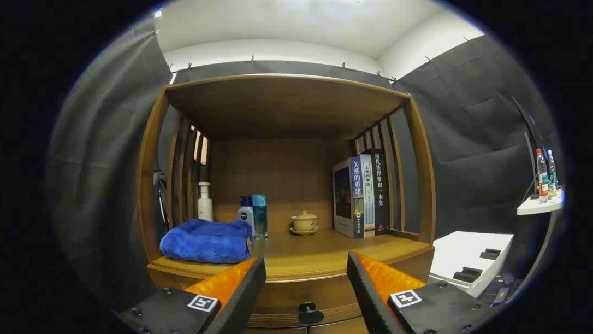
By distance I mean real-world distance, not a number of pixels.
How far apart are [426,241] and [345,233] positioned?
24.2cm

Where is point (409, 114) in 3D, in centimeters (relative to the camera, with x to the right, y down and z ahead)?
(27.6, -15.9, 36.6)

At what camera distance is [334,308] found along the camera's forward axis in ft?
0.71

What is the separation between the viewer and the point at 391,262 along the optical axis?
250 mm

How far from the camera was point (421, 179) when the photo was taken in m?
0.33

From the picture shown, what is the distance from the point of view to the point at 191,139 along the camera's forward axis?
17.34 inches

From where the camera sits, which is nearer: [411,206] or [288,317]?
[288,317]

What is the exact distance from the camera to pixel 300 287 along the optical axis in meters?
0.22

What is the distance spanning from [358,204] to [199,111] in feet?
1.66

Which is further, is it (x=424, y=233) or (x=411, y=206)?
(x=411, y=206)

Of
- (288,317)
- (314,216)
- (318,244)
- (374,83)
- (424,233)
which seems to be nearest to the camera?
(288,317)

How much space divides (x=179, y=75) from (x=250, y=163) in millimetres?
1207

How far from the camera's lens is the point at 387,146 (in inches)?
18.36

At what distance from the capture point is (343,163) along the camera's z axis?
20.90 inches

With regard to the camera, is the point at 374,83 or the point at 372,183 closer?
the point at 372,183

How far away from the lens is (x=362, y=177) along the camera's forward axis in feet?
1.53

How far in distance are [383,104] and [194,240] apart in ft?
1.79

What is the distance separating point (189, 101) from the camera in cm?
34.4

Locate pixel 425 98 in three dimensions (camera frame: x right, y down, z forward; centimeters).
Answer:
(101.5, -67.8, 106.1)

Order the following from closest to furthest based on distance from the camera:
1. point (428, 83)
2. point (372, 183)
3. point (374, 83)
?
1. point (372, 183)
2. point (428, 83)
3. point (374, 83)

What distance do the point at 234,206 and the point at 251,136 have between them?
28.8 centimetres

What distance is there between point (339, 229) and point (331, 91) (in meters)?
0.46

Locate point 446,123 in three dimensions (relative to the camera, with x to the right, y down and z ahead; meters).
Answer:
(1.064, -0.405, 0.910)
